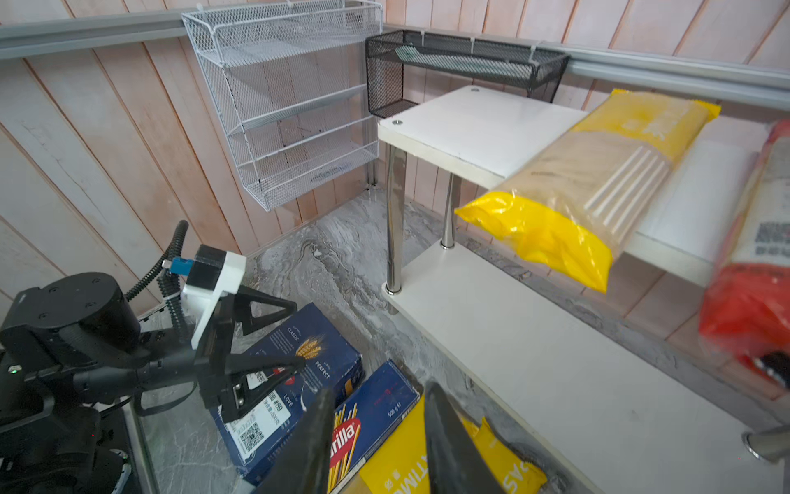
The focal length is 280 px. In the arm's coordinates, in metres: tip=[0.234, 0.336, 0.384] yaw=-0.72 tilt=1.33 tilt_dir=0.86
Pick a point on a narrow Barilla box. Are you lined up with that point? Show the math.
Narrow Barilla box: at (375, 411)
Going straight down, the gripper lands: below the picture
Offset right in the picture: about -0.021 m
Offset up in the picture: about 0.118 m
Picture right, in the arm's axes = (cos(yaw), sin(yaw)) = (cos(-0.72), sin(-0.72)) = (0.752, -0.659)
Picture up, in the arm's axes = (-sin(yaw), cos(yaw)) = (0.659, 0.752)
Move = offset right * picture right + offset up * picture up = -0.021 * (0.752, -0.659) + 0.118 * (0.659, 0.752) = (0.062, 0.103) m
Target = tip + move = (0.234, 0.336) + (0.062, 0.103) = (0.296, 0.439) m
Length of the move = sqrt(0.062^2 + 0.103^2) = 0.120 m
Lined up (within 0.02 m)? 0.120 >= 0.02, so no
